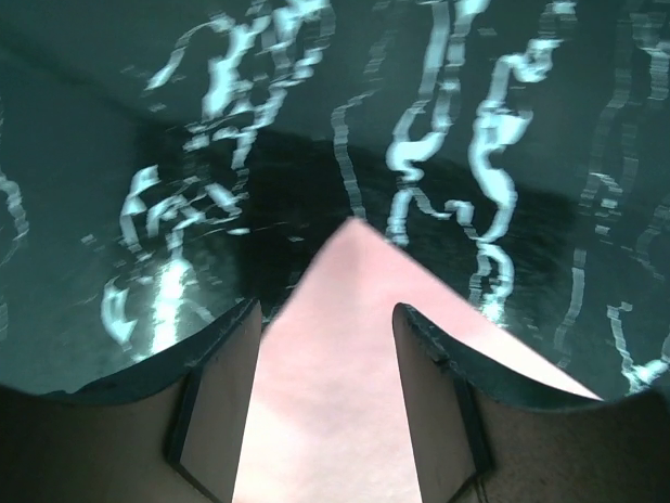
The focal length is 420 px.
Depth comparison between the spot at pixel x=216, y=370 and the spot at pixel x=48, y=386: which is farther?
The spot at pixel x=48, y=386
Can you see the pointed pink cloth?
Yes
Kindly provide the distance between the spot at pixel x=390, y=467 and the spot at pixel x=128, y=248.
About 16.8 centimetres
